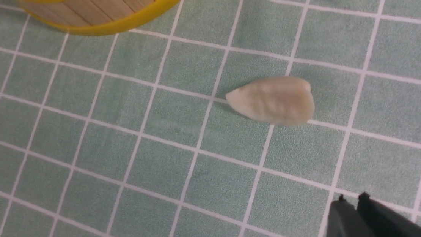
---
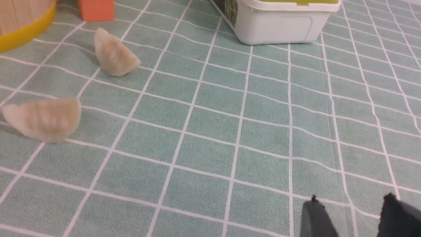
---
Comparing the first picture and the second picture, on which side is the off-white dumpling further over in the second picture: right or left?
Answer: left
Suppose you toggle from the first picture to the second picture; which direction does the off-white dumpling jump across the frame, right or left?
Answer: left
